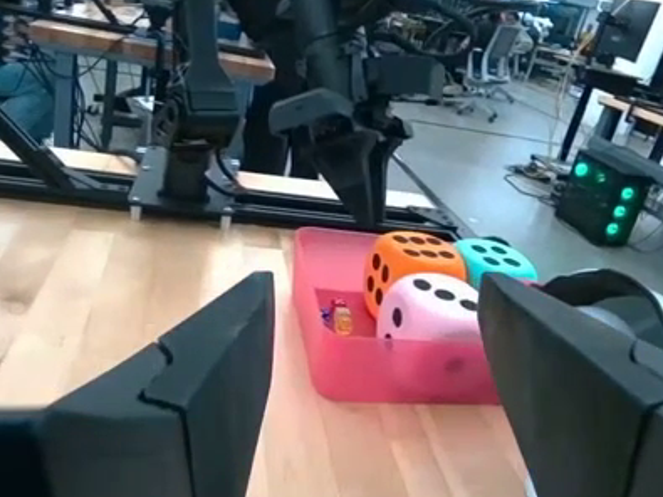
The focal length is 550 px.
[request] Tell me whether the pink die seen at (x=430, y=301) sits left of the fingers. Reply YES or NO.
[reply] NO
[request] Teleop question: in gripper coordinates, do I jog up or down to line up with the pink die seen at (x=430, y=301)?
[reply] down
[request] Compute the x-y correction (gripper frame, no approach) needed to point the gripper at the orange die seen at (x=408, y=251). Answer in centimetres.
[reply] right 6.2 centimetres, down 17.6 centimetres
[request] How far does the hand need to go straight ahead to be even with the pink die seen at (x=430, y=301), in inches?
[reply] 11.6 inches
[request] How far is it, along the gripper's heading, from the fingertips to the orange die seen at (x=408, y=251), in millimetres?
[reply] 385 millimetres
